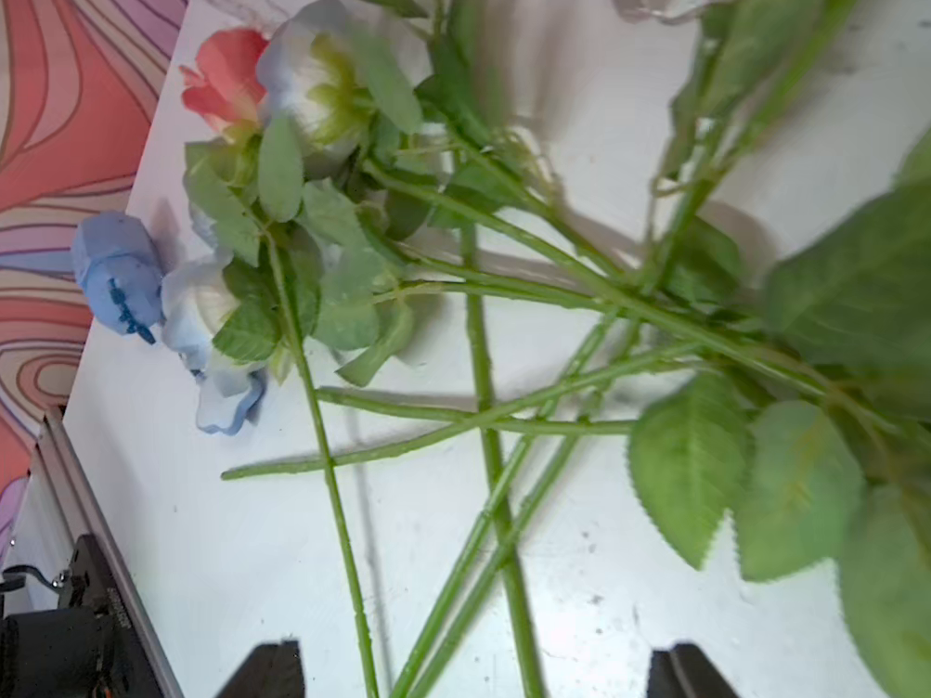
Q: Would the gripper have to move left or right to meet the pink bud?
1: right
2: left
A: 2
Q: Depth to the pink bud, please.
1: 144 cm
2: 34 cm
3: 70 cm
A: 2
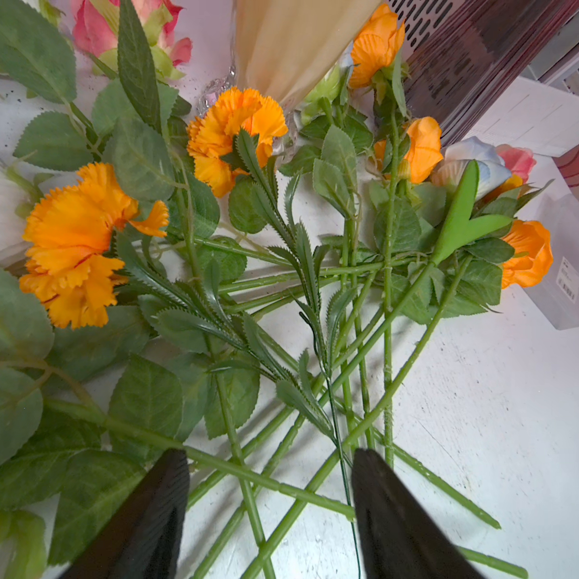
Q: Depth to the crossed stems at (254, 480), please.
1: 35 cm
2: 17 cm
3: 8 cm
A: 2
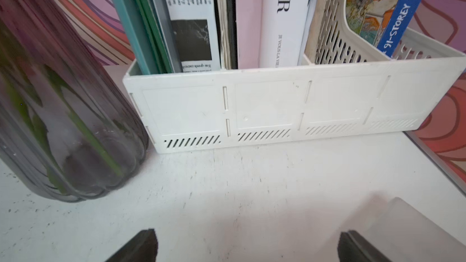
Q: Depth to the dark purple vase, please.
1: 43 cm
2: 24 cm
3: 13 cm
A: 3
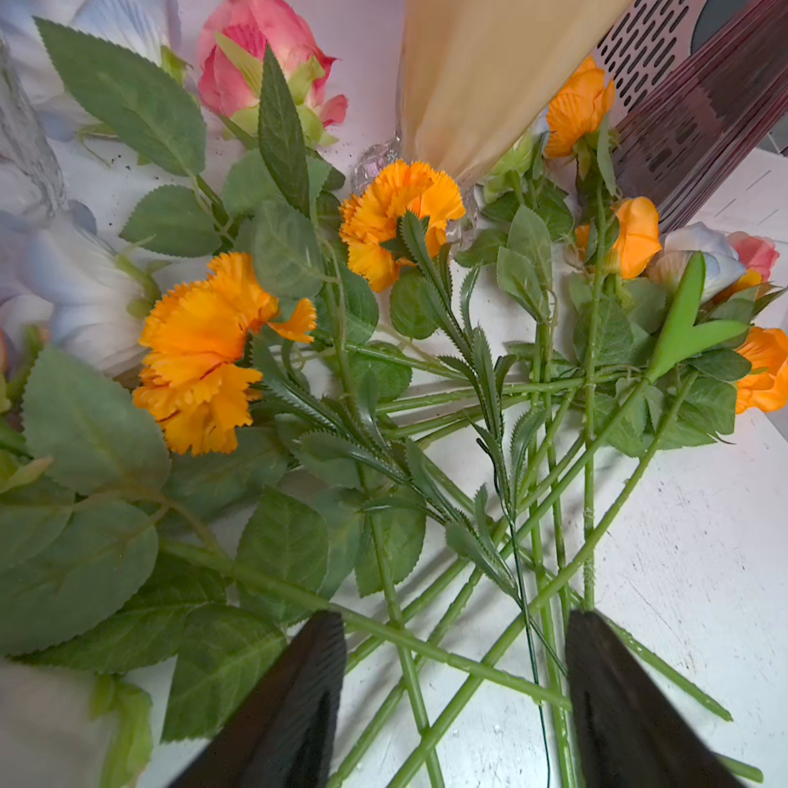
Q: Depth to the white roses at (73, 285), please.
1: 28 cm
2: 15 cm
A: 2
